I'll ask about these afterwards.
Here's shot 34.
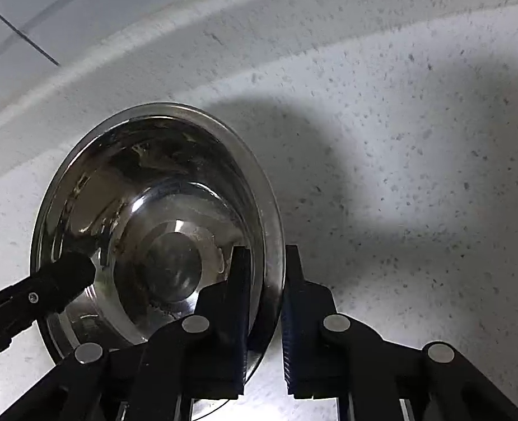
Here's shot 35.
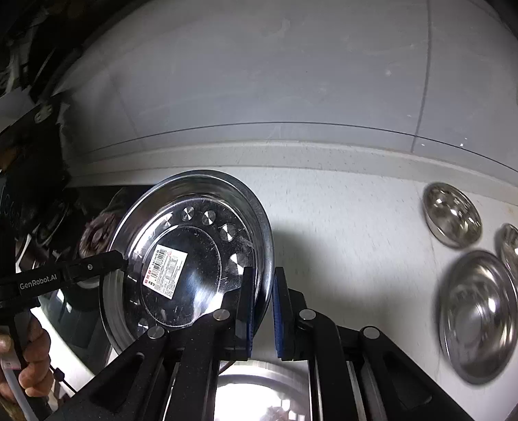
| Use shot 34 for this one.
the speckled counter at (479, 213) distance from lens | 11.9cm |
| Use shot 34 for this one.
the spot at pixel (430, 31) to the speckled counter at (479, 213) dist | 9.8cm |
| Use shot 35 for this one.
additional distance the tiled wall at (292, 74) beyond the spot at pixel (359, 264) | 4.4cm |
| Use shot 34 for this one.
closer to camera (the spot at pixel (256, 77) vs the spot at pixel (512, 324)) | the spot at pixel (512, 324) |
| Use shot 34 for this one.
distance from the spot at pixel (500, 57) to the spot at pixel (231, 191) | 14.9cm |
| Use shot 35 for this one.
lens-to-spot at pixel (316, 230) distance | 27.0cm |
